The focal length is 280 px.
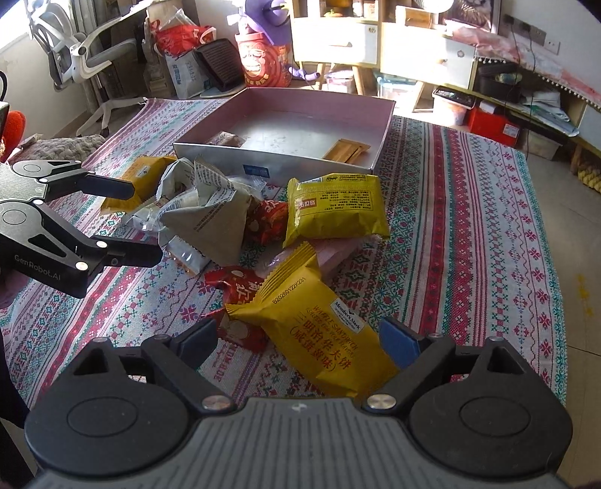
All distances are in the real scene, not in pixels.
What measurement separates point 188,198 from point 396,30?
3.564 feet

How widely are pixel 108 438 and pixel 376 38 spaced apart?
1.241 meters

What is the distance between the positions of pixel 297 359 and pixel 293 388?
35 mm

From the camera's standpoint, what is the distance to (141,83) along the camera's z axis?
1.438 meters

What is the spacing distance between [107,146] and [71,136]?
1.779 metres

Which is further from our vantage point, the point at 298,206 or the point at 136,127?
the point at 136,127

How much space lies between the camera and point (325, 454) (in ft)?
0.135

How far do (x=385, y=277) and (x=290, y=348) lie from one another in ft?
0.346

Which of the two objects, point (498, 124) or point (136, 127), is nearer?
point (136, 127)

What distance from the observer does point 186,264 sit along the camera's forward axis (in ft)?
0.775

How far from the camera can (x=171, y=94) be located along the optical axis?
1.438 meters

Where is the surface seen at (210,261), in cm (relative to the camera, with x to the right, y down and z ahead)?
(-7.8, 0.5, 24.4)

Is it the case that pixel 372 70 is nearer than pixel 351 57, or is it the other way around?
pixel 351 57

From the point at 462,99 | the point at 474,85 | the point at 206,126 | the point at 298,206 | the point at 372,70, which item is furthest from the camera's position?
the point at 372,70

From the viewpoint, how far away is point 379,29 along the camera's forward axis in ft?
2.591

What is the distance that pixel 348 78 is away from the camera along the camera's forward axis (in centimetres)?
107.2

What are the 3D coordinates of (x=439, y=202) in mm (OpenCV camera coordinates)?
(151, -57, 269)

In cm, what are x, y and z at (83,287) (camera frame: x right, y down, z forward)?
(-10.7, 1.6, 10.9)

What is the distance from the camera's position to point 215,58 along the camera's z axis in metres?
1.197

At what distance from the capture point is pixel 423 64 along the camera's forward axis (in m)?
0.832

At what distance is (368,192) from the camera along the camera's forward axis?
0.203 meters

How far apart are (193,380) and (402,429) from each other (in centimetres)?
5.2

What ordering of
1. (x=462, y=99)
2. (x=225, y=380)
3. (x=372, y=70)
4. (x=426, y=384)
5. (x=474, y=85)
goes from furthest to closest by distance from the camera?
(x=372, y=70) > (x=462, y=99) > (x=474, y=85) > (x=225, y=380) > (x=426, y=384)
